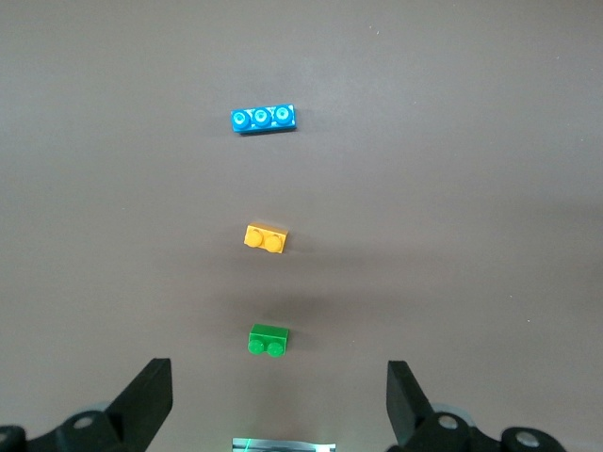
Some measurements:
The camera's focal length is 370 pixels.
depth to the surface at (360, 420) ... 67 centimeters.
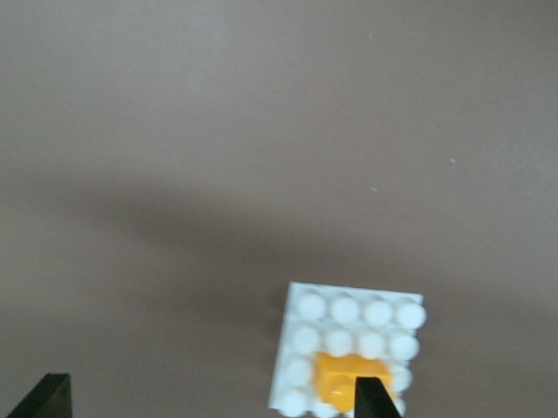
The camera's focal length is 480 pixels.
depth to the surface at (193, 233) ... 42 centimeters.
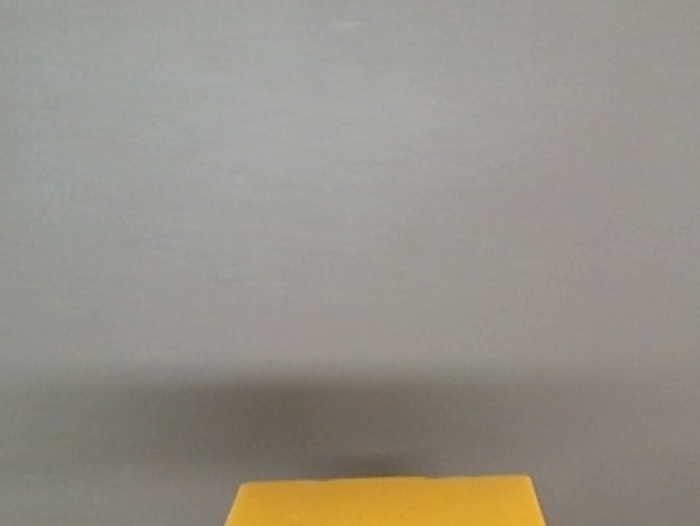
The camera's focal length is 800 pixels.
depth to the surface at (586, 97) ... 29 centimeters.
